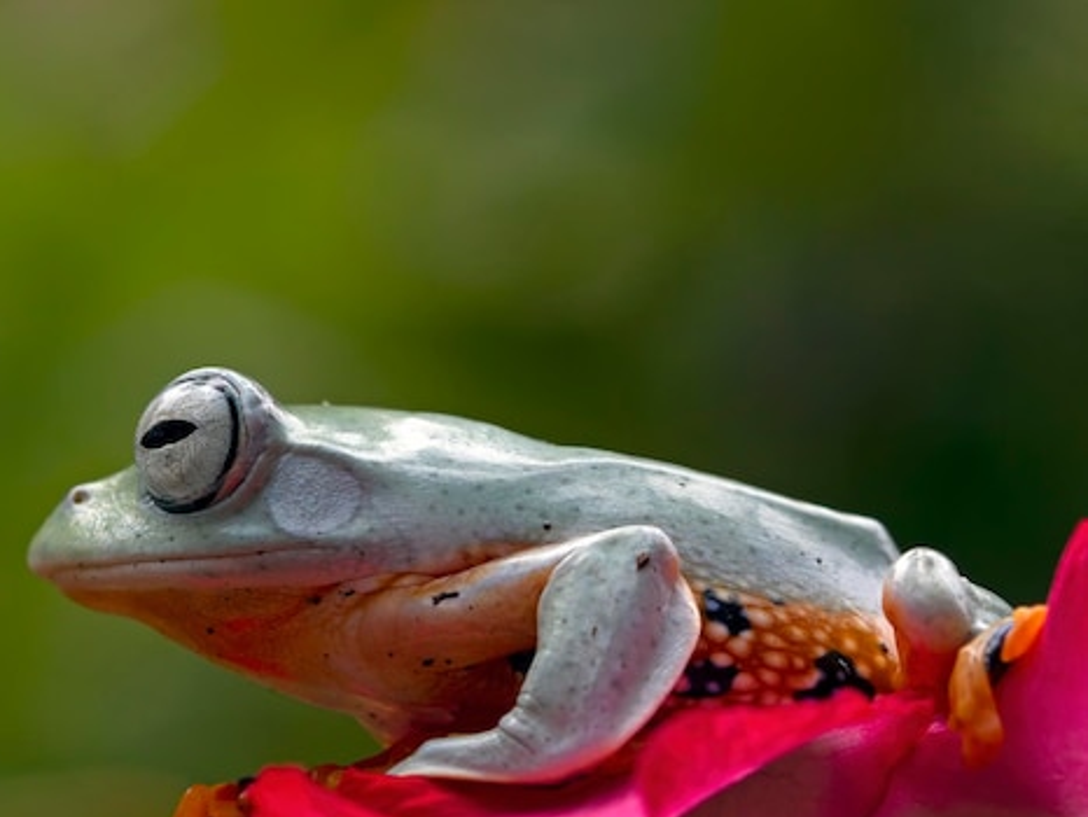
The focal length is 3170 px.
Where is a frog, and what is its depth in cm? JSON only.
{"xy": [498, 577], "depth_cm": 18.0}
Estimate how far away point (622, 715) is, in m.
0.169
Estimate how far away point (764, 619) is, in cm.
18.1
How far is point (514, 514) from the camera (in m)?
0.183
